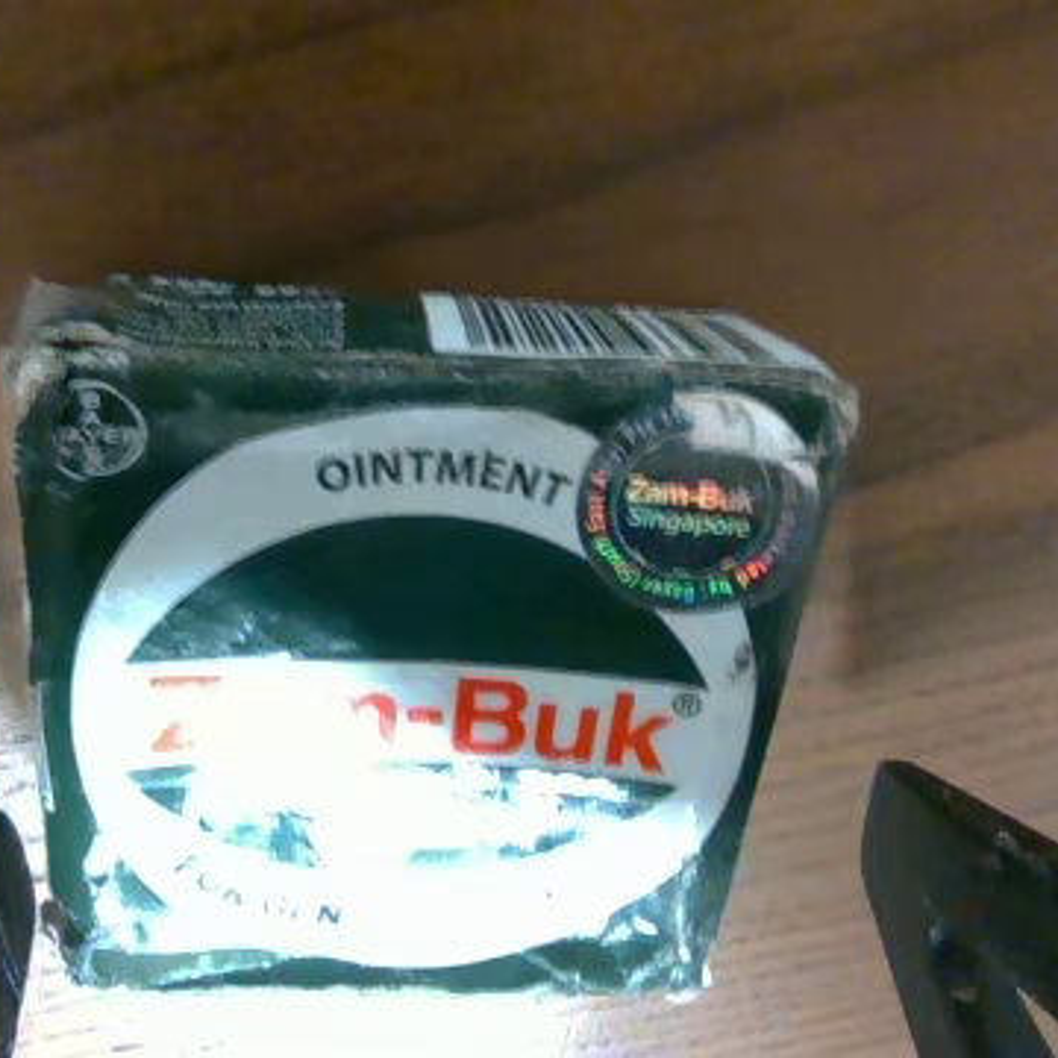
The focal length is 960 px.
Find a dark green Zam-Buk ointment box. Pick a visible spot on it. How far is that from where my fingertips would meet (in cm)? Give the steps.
Where the fingertips would meet: at (415, 875), depth ≈ 9.5 cm
Dark green Zam-Buk ointment box: at (424, 662), depth ≈ 7.8 cm
Forward = object depth - fingertip depth = 7.8 - 9.5 = -1.7 cm
Right of the fingertips ≈ 0.1 cm
Down from the fingertips ≈ -2.4 cm
Distance = √(forward² + right² + down²) = √((-1.7)² + 0.1² + (-2.4)²) = 2.9 cm
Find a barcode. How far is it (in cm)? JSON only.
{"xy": [559, 324], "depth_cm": 8.0}
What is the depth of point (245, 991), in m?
0.09
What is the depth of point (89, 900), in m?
0.08
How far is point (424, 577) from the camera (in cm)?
7.5
